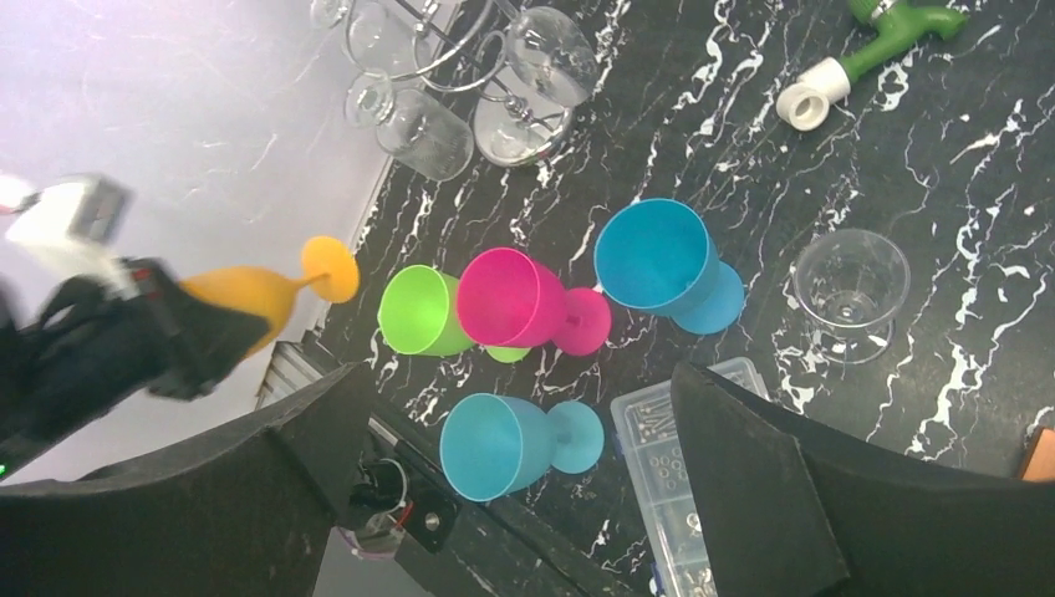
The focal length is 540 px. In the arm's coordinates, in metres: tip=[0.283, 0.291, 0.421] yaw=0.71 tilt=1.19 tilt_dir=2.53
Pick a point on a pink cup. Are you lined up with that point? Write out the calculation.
Pink cup: at (548, 317)
Where the gripper would land if it went straight down: (756, 415)
Gap right in the image ≈ -0.135 m
Gap up in the image ≈ 0.081 m
Image right, in the arm's axes = (cos(yaw), sin(yaw)) = (cos(0.71), sin(0.71)) = (0.758, 0.652)
Image up, in the arm's axes = (-sin(yaw), cos(yaw)) = (-0.652, 0.758)
Move = gap right · image right + gap up · image up = -0.135 · (0.758, 0.652) + 0.081 · (-0.652, 0.758) = (-0.155, -0.027) m
Target = tip + move = (0.283, 0.291) + (-0.155, -0.027) = (0.128, 0.264) m
Length of the move = √((-0.155)² + (-0.027)²) = 0.157 m
Lined up (within 0.02 m)? 0.157 ≥ 0.02, so no
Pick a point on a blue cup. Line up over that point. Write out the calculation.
Blue cup: at (506, 440)
Where the gripper would land if it went straight down: (756, 415)
Gap right in the image ≈ -0.202 m
Gap up in the image ≈ -0.020 m
Image right, in the arm's axes = (cos(yaw), sin(yaw)) = (cos(0.71), sin(0.71)) = (0.758, 0.652)
Image up, in the arm's axes = (-sin(yaw), cos(yaw)) = (-0.652, 0.758)
Move = gap right · image right + gap up · image up = -0.202 · (0.758, 0.652) + (-0.020) · (-0.652, 0.758) = (-0.140, -0.147) m
Target = tip + move = (0.283, 0.291) + (-0.140, -0.147) = (0.143, 0.144) m
Length of the move = √((-0.140)² + (-0.147)²) = 0.203 m
Lined up before moving (within 0.02 m)? 0.203 ≥ 0.02, so no
